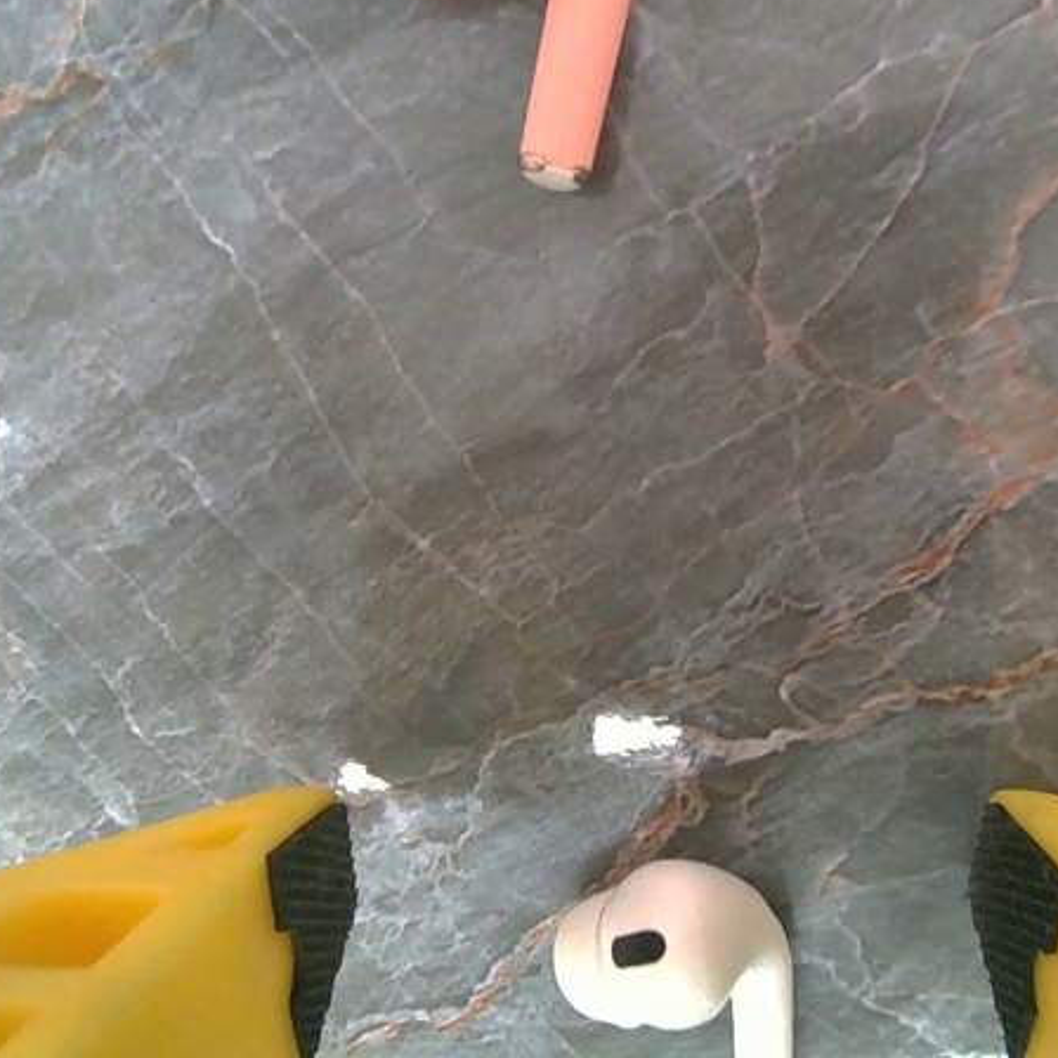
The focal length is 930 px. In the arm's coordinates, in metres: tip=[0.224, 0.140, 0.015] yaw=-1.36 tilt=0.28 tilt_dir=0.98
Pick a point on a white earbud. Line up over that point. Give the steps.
White earbud: pixel (662, 952)
Going straight down, the gripper lands at: (662, 830)
Offset right in the picture ≈ 0.002 m
Offset up in the picture ≈ -0.006 m
Picture right, in the arm's axes = (cos(yaw), sin(yaw)) = (cos(-1.36), sin(-1.36)) = (0.209, -0.978)
Picture up, in the arm's axes = (-sin(yaw), cos(yaw)) = (0.978, 0.209)
Move = offset right × picture right + offset up × picture up = 0.002 × (0.209, -0.978) + (-0.006) × (0.978, 0.209) = (-0.005, -0.003) m
Target = tip + move = (0.224, 0.140) + (-0.005, -0.003) = (0.219, 0.137) m
Length of the move = √((-0.005)² + (-0.003)²) = 0.006 m
Lined up to begin with (within 0.02 m)? 0.006 < 0.02, so yes
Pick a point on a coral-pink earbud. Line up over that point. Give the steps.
Coral-pink earbud: pixel (582, 43)
Going straight down, the gripper lands at: (662, 830)
Offset right in the picture ≈ -0.005 m
Offset up in the picture ≈ 0.074 m
Picture right, in the arm's axes = (cos(yaw), sin(yaw)) = (cos(-1.36), sin(-1.36)) = (0.209, -0.978)
Picture up, in the arm's axes = (-sin(yaw), cos(yaw)) = (0.978, 0.209)
Move = offset right × picture right + offset up × picture up = -0.005 × (0.209, -0.978) + 0.074 × (0.978, 0.209) = (0.071, 0.020) m
Target = tip + move = (0.224, 0.140) + (0.071, 0.020) = (0.295, 0.160) m
Length of the move = √(0.071² + 0.020²) = 0.074 m
Lined up to begin with (within 0.02 m)? 0.074 ≥ 0.02, so no
